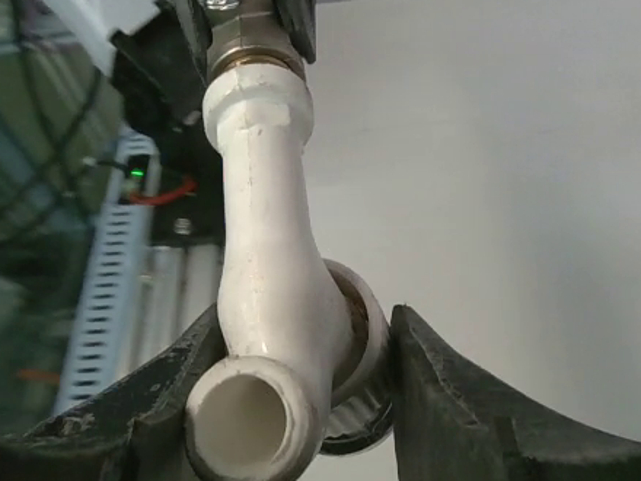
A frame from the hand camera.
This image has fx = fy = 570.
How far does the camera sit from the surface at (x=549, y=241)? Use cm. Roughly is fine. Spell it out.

forty-six centimetres

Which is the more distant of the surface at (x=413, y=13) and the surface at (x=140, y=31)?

the surface at (x=413, y=13)

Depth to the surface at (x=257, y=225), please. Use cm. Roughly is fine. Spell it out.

twelve centimetres

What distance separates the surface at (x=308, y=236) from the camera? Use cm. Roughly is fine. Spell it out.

twelve centimetres

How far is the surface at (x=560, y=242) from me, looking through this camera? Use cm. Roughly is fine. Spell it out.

forty-six centimetres

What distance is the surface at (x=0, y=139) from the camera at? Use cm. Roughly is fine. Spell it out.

ninety-one centimetres

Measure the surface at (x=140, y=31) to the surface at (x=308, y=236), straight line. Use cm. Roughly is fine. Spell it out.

thirty-seven centimetres

